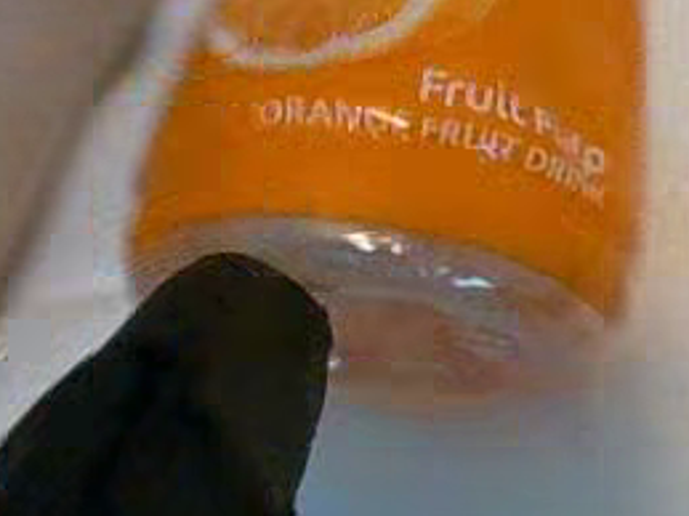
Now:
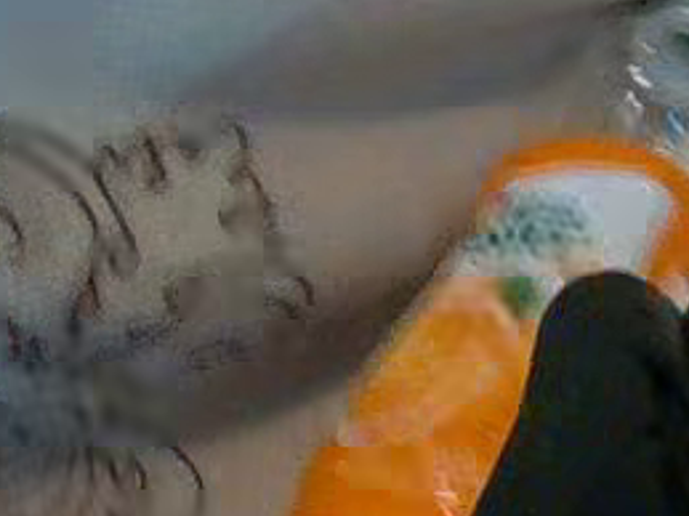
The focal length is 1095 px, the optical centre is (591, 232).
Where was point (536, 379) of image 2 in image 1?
on the gripper
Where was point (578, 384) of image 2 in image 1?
on the gripper
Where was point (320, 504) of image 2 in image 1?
moved
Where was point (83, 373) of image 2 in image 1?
out of view
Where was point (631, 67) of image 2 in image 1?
out of view
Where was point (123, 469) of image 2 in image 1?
out of view
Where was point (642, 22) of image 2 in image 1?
out of view
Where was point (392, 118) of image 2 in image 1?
out of view
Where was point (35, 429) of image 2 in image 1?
out of view
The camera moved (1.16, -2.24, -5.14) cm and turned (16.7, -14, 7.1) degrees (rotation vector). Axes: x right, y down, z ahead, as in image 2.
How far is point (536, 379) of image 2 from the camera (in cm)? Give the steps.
Match in image 1: it moves with the camera, so can't triangulate
Depth ≈ 8.0 cm
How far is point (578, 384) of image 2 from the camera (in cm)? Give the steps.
Match in image 1: it moves with the camera, so can't triangulate
Depth ≈ 7.5 cm
